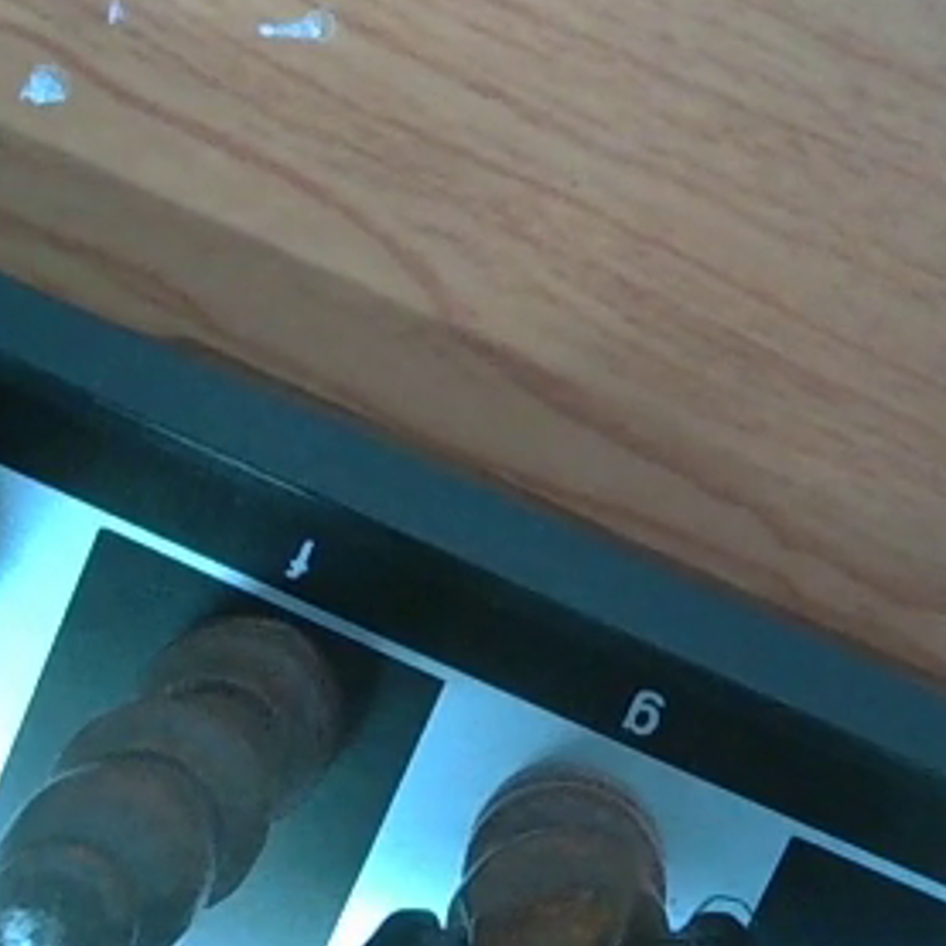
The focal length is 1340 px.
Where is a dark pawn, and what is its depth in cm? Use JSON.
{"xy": [141, 831], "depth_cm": 7.5}
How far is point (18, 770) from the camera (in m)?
0.11
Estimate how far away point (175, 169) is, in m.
0.12
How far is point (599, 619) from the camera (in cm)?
11.0
